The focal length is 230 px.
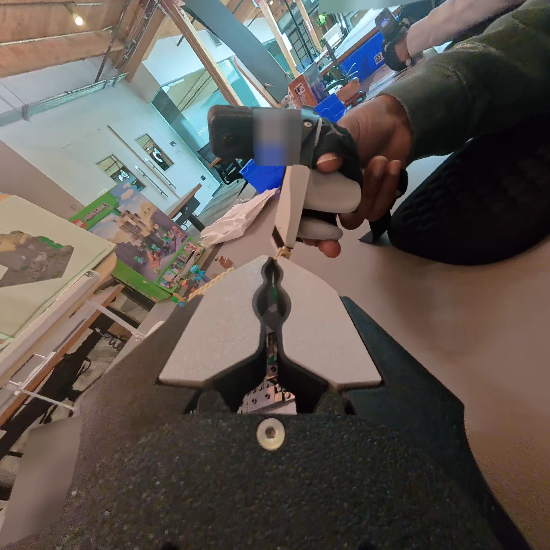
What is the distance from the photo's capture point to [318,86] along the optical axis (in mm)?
933

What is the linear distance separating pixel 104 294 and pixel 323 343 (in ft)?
6.827

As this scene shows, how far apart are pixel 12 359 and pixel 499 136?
24.61 inches

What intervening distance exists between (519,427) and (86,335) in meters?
1.949

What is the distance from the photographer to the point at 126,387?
6.1 centimetres

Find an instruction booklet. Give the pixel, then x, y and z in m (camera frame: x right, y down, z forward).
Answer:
(35,261), at (-0.374, -0.020, 0.361)

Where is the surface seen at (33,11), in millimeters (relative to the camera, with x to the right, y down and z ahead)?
(-3290, -3578, 3138)

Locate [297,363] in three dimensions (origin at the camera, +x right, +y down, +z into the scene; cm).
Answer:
(0.7, 2.6, 6.8)

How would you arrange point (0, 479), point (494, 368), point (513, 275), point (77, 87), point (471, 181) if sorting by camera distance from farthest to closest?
point (77, 87), point (0, 479), point (471, 181), point (513, 275), point (494, 368)

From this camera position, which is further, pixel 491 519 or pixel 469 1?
pixel 469 1

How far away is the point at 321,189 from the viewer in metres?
0.162

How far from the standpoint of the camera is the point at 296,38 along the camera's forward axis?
4.866m

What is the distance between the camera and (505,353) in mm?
143

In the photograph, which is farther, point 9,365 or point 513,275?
point 9,365

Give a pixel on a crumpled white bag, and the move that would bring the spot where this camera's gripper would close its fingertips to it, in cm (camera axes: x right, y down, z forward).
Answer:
(238, 220), offset (-8.8, -12.3, 41.4)

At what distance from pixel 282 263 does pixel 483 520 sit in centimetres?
9.7

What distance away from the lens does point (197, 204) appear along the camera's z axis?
219.1cm

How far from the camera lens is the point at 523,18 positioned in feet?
0.642

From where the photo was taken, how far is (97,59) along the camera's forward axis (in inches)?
180.13
